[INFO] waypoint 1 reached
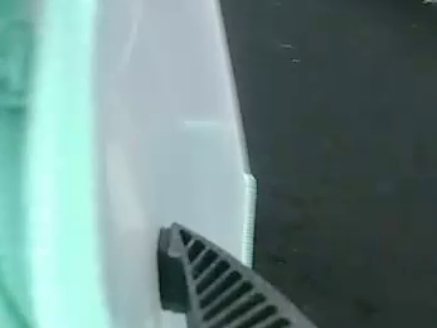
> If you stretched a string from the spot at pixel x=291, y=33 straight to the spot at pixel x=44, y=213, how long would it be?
around 318 millimetres
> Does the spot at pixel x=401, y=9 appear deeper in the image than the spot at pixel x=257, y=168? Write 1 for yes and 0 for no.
1
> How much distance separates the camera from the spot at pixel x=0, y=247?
around 90 millimetres
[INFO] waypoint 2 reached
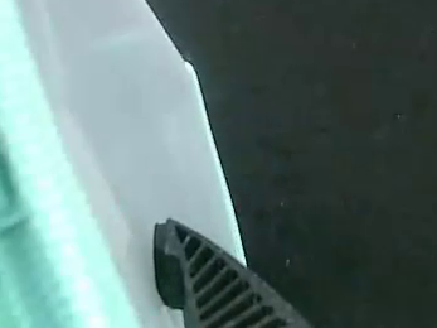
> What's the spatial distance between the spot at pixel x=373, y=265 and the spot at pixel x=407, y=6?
around 170 millimetres
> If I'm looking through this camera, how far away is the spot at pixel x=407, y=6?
around 366 millimetres
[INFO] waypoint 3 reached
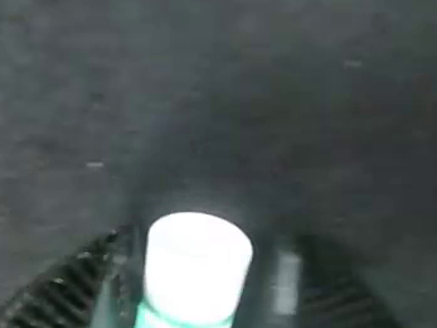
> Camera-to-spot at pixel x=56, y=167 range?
around 118 millimetres
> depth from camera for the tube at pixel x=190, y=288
around 120 millimetres
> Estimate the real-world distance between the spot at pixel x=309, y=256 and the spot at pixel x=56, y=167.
around 57 millimetres
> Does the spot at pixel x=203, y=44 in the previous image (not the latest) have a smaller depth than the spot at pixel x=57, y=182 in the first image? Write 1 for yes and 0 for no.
0
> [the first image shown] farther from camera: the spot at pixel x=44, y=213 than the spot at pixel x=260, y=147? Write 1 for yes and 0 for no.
0
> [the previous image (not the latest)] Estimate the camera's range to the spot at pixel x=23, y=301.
around 89 millimetres
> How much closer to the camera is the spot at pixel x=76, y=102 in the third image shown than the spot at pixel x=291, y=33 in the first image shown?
268 millimetres
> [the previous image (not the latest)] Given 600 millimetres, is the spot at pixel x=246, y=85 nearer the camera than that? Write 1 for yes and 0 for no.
1
